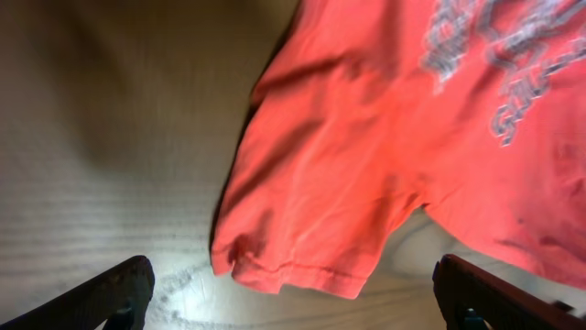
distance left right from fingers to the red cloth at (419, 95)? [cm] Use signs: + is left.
-11.7
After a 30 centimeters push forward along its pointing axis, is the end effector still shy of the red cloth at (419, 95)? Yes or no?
No
